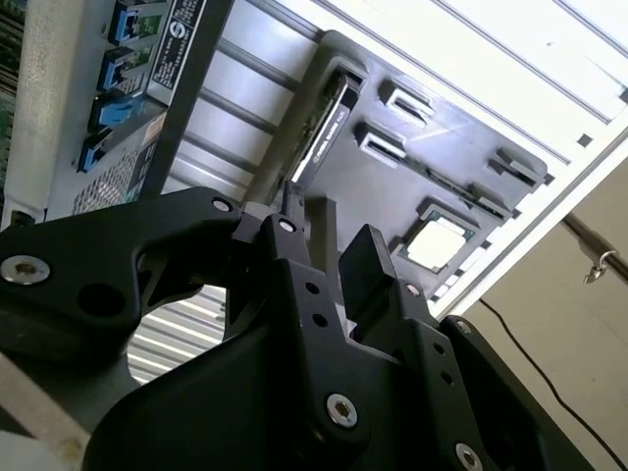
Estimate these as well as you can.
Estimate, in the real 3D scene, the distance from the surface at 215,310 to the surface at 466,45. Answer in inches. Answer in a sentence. Taking depth into account, the surface at 215,310 and the surface at 466,45 are 13.6 inches apart.
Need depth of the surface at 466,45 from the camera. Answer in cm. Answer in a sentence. The depth of the surface at 466,45 is 28.1 centimeters.
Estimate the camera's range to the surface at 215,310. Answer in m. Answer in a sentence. Measured from the camera, the surface at 215,310 is 0.429 meters away.
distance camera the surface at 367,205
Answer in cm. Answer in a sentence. Looking through the camera, the surface at 367,205 is about 34.6 centimeters away.
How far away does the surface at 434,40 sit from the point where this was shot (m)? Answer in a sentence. The distance between the lens and the surface at 434,40 is 0.280 meters.
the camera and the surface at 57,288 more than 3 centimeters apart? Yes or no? Yes
